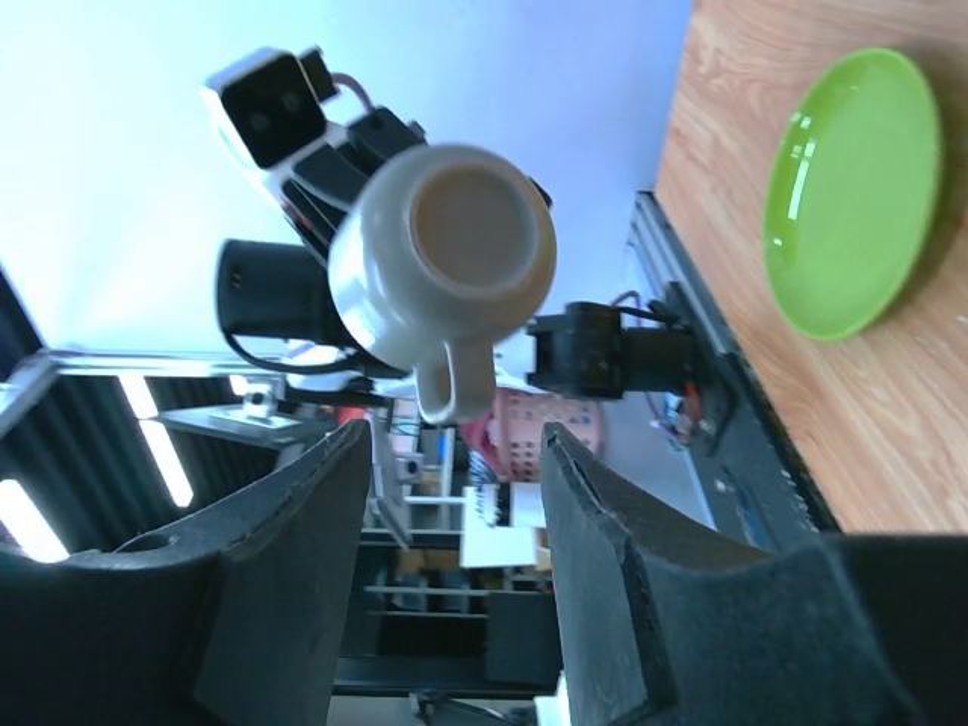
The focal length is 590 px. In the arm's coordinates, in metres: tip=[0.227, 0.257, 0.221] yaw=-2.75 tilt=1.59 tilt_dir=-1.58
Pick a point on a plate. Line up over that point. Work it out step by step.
Plate: at (855, 182)
Spot straight below the gripper: right of the image
Error right in the image ≈ 0.040 m (measured parallel to the ground, though from here the point appears left of the landing spot)
Error up in the image ≈ 0.204 m
Image right, in the arm's axes = (cos(yaw), sin(yaw)) = (cos(-2.75), sin(-2.75)) = (-0.924, -0.382)
Image up, in the arm's axes = (-sin(yaw), cos(yaw)) = (0.382, -0.924)
Move = error right × image right + error up × image up = 0.040 × (-0.924, -0.382) + 0.204 × (0.382, -0.924) = (0.041, -0.204) m
Goal = tip + move = (0.227, 0.257) + (0.041, -0.204) = (0.268, 0.053) m
Distance to move = √(0.041² + (-0.204)²) = 0.208 m
Lined up before moving (within 0.02 m)? 0.208 ≥ 0.02, so no
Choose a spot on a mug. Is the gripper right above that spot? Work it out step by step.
Mug: at (445, 248)
Spot straight below the gripper: right of the image
Error right in the image ≈ 0.040 m (measured parallel to the ground, though from here the point appears left of the landing spot)
Error up in the image ≈ 0.031 m
Image right, in the arm's axes = (cos(yaw), sin(yaw)) = (cos(-2.75), sin(-2.75)) = (-0.924, -0.382)
Image up, in the arm's axes = (-sin(yaw), cos(yaw)) = (0.382, -0.924)
Move = error right × image right + error up × image up = 0.040 × (-0.924, -0.382) + 0.031 × (0.382, -0.924) = (-0.025, -0.044) m
Goal = tip + move = (0.227, 0.257) + (-0.025, -0.044) = (0.202, 0.213) m
Distance to move = √((-0.025)² + (-0.044)²) = 0.051 m
Lined up (within 0.02 m)? 0.051 ≥ 0.02, so no
